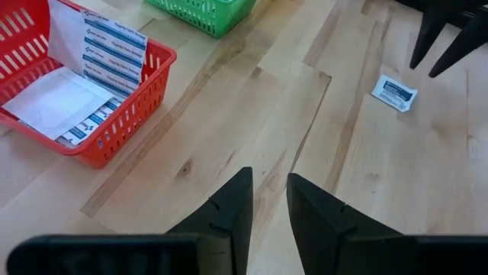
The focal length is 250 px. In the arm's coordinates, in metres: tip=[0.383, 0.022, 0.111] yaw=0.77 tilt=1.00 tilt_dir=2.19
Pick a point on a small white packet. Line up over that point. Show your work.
Small white packet: pixel (392, 92)
Going straight down, the gripper lands at: (231, 240)
Gap right in the image: about 0.197 m
Gap up in the image: about 0.183 m
Image right, in the arm's axes = (cos(yaw), sin(yaw)) = (cos(0.77), sin(0.77)) = (0.718, 0.696)
Image up, in the arm's axes = (-sin(yaw), cos(yaw)) = (-0.696, 0.718)
Move = gap right * image right + gap up * image up = 0.197 * (0.718, 0.696) + 0.183 * (-0.696, 0.718) = (0.014, 0.269) m
Goal = tip + move = (0.383, 0.022) + (0.014, 0.269) = (0.397, 0.291) m
Distance to move = sqrt(0.014^2 + 0.269^2) = 0.269 m
Lined up before moving (within 0.02 m)? 0.269 >= 0.02, so no
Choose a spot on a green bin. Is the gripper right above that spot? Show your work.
Green bin: pixel (214, 15)
Going straight down, the gripper lands at: (231, 240)
Gap right in the image: about -0.036 m
Gap up in the image: about 0.227 m
Image right, in the arm's axes = (cos(yaw), sin(yaw)) = (cos(0.77), sin(0.77)) = (0.718, 0.696)
Image up, in the arm's axes = (-sin(yaw), cos(yaw)) = (-0.696, 0.718)
Move = gap right * image right + gap up * image up = -0.036 * (0.718, 0.696) + 0.227 * (-0.696, 0.718) = (-0.184, 0.138) m
Goal = tip + move = (0.383, 0.022) + (-0.184, 0.138) = (0.199, 0.160) m
Distance to move = sqrt((-0.184)^2 + 0.138^2) = 0.230 m
Lined up (within 0.02 m)? 0.230 >= 0.02, so no
